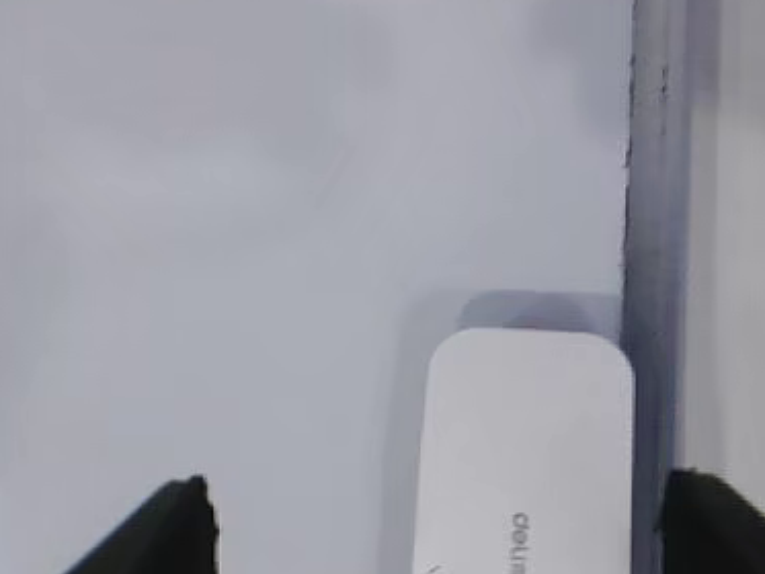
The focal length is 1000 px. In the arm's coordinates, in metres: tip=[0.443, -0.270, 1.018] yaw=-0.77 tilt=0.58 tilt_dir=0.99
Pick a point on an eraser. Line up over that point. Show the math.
Eraser: at (519, 560)
Spot straight below the gripper: (493, 500)
Error right in the picture ≈ 0.008 m
Error up in the picture ≈ -0.016 m
Picture right, in the arm's axes = (cos(yaw), sin(yaw)) = (cos(-0.77), sin(-0.77)) = (0.718, -0.696)
Picture up, in the arm's axes = (-sin(yaw), cos(yaw)) = (0.696, 0.718)
Move = error right × picture right + error up × picture up = 0.008 × (0.718, -0.696) + (-0.016) × (0.696, 0.718) = (-0.005, -0.017) m
Target = tip + move = (0.443, -0.270) + (-0.005, -0.017) = (0.438, -0.287) m
Distance to move = √((-0.005)² + (-0.017)²) = 0.018 m
Lined up already (within 0.02 m)? 0.018 < 0.02, so yes
